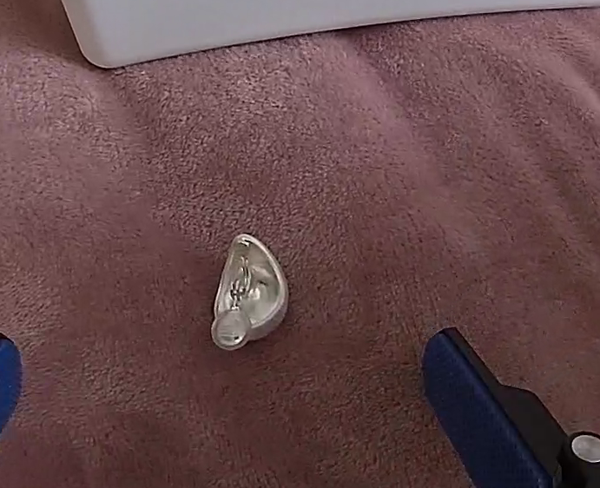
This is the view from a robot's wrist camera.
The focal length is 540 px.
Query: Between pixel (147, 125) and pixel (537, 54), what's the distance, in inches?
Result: Roughly 5.6 inches in a straight line.
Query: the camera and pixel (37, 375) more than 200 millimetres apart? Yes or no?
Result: no
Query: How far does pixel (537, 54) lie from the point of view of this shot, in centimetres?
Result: The camera is 17.6 centimetres from pixel (537, 54).
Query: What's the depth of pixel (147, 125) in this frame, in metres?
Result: Looks like 0.149 metres.
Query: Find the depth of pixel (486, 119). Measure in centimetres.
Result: That's 16.3 centimetres.
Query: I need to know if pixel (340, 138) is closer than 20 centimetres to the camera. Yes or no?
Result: yes
